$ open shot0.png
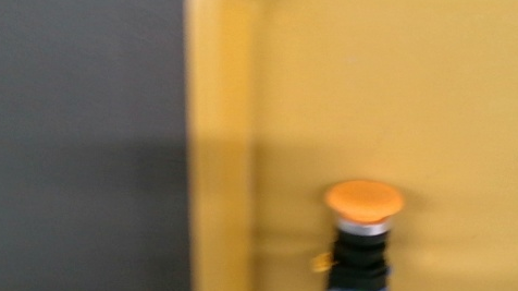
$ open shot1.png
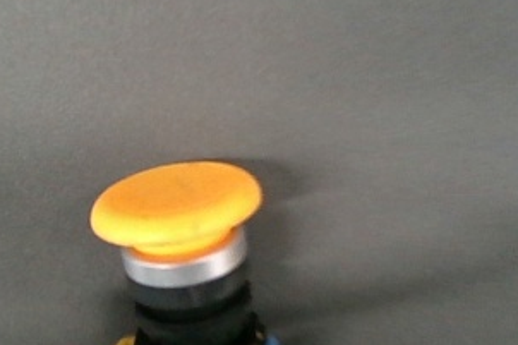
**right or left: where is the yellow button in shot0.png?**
right

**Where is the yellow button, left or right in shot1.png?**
left

